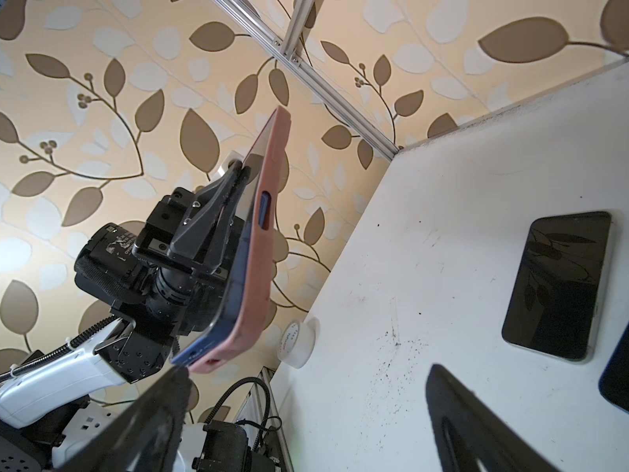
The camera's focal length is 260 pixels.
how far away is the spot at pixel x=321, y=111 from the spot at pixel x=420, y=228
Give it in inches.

18.8 in

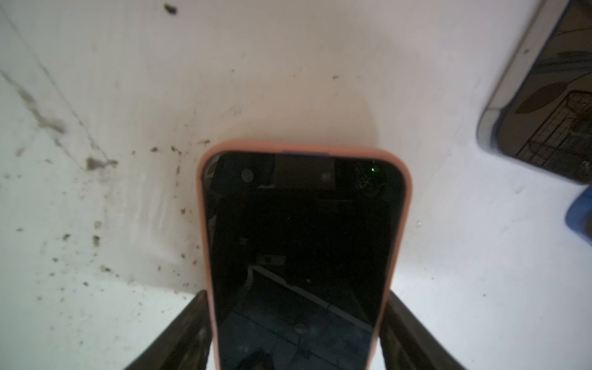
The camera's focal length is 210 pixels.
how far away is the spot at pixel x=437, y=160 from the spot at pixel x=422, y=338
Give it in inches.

2.5 in

